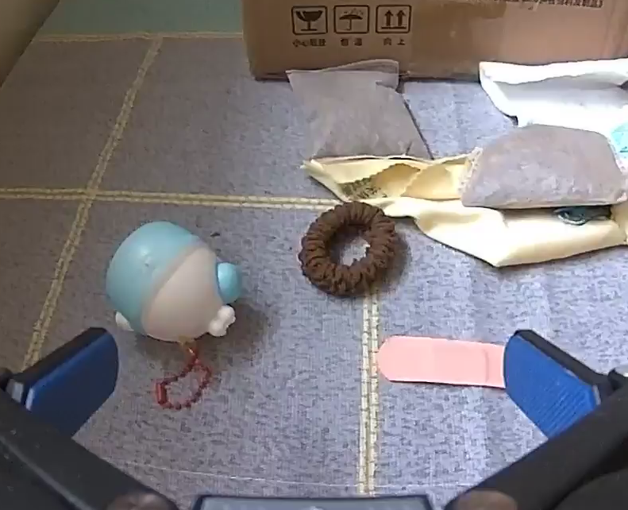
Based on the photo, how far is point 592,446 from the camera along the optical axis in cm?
7.3

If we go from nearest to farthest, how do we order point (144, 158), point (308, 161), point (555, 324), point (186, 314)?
point (186, 314) → point (555, 324) → point (308, 161) → point (144, 158)

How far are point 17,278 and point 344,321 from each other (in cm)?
16.0

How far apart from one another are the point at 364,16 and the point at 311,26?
0.103 ft

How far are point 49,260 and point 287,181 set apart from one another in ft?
0.422

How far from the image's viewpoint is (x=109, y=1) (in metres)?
0.426

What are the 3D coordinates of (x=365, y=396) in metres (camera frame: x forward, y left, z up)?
(0.232, -0.020, -0.057)

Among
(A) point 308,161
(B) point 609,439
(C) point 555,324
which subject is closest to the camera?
(B) point 609,439

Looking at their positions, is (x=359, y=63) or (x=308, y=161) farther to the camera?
(x=359, y=63)

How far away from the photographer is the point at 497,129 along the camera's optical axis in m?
0.328

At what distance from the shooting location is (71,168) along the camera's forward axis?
1.025 feet

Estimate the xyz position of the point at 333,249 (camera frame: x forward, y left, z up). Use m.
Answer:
(0.274, -0.009, 0.002)

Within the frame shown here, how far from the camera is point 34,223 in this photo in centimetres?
28.9

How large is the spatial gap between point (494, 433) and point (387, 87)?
0.201m

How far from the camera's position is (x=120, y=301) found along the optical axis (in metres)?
0.225

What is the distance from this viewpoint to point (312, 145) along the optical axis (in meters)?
0.301

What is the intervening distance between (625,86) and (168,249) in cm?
31.9

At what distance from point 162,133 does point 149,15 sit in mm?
142

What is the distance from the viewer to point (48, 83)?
0.362m

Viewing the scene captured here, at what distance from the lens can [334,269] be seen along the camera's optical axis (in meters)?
0.252

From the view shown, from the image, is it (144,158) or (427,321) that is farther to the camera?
(144,158)

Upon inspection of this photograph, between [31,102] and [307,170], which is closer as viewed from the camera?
[307,170]

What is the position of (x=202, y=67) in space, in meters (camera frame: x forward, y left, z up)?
(0.366, 0.073, 0.121)
